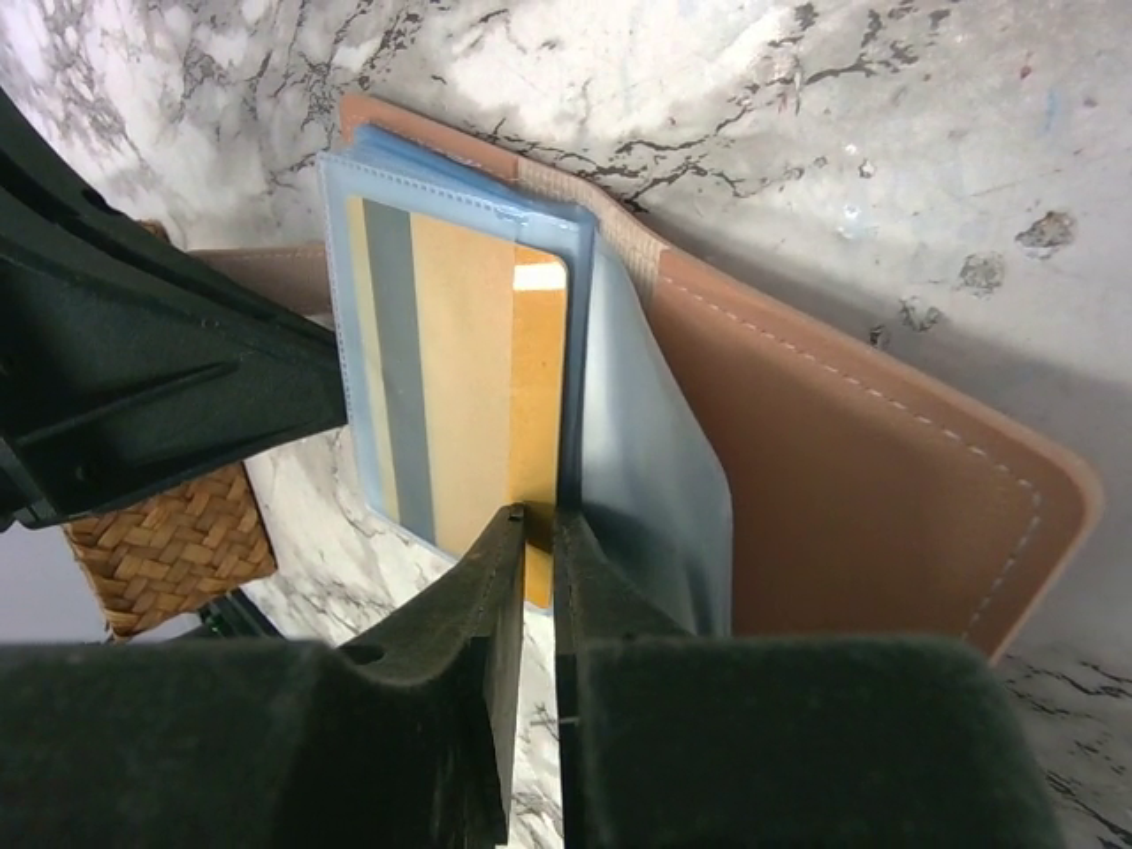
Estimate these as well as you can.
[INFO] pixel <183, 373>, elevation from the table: 2 in
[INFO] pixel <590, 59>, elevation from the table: 0 in
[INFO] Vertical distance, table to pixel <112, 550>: 3 in
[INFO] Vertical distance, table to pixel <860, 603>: 0 in
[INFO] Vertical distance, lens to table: 3 in
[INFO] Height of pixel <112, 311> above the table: 2 in
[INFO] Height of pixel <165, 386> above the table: 2 in
